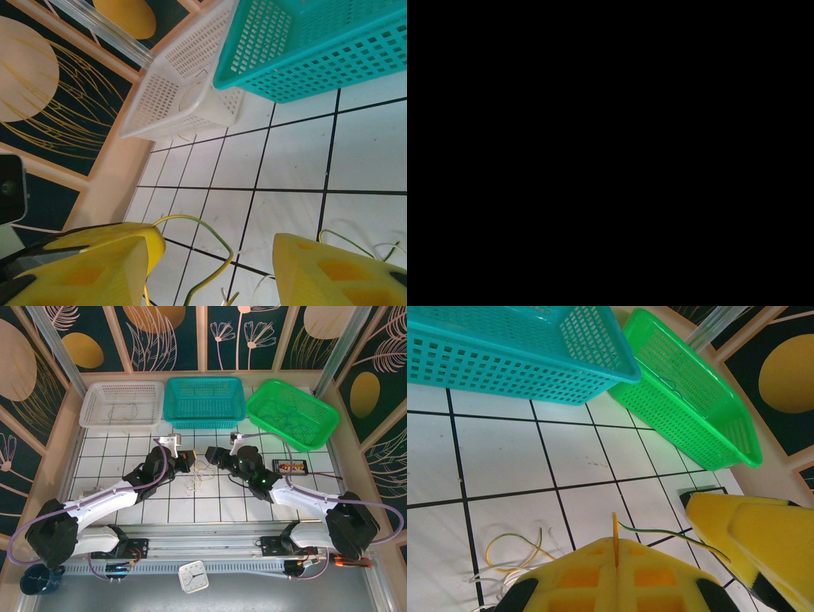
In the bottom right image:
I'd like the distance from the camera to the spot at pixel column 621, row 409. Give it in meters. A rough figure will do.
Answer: About 0.47 meters
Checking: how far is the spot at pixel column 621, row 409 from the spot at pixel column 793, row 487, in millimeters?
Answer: About 458 millimeters
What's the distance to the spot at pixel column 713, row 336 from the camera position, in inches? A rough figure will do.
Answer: About 28 inches
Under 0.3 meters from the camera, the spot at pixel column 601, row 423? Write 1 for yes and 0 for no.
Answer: 0
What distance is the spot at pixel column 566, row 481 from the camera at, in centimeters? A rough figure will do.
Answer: About 32 centimeters
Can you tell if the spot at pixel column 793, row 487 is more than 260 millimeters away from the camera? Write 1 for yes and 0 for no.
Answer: 1
